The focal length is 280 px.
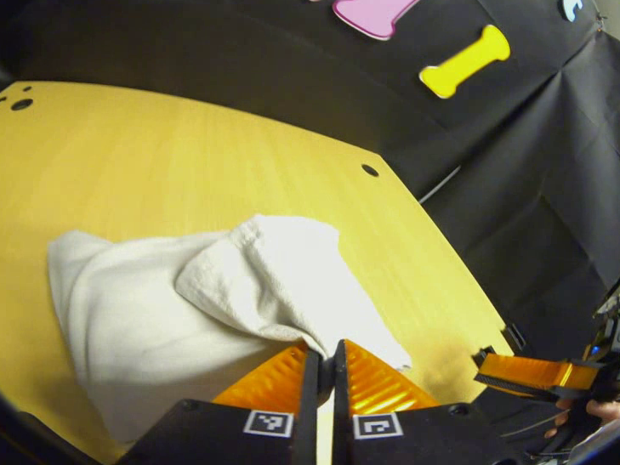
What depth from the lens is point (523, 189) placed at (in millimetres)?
732

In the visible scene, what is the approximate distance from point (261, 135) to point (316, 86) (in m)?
0.180

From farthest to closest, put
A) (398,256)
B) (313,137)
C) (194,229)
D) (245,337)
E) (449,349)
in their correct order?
(313,137)
(398,256)
(449,349)
(194,229)
(245,337)

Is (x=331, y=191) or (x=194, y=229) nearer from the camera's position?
(x=194, y=229)

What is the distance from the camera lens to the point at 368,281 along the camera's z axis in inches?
16.07

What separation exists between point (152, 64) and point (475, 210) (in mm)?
1077

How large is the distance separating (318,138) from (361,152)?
0.172 meters

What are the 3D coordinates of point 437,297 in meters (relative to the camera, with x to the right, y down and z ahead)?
(0.251, 0.152, 0.485)

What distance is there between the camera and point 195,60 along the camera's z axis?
39.8 cm

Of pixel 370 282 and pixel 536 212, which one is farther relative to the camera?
pixel 536 212

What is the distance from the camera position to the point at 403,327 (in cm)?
37.2

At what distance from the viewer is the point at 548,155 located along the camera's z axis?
2.119ft

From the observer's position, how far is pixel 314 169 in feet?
1.825

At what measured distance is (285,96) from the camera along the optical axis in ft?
1.799

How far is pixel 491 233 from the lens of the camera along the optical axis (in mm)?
838

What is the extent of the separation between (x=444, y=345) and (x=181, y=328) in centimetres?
41.6

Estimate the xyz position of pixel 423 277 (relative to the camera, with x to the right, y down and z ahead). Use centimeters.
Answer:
(22.7, 10.6, 51.2)

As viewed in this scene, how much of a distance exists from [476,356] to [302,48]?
2.518ft

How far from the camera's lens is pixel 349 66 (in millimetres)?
485

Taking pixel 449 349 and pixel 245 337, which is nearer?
pixel 245 337

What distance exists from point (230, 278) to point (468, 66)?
80.6 centimetres

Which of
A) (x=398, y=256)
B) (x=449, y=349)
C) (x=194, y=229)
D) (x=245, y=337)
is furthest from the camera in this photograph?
(x=398, y=256)

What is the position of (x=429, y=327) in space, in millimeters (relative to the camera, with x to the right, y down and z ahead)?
(198, 187, 405)
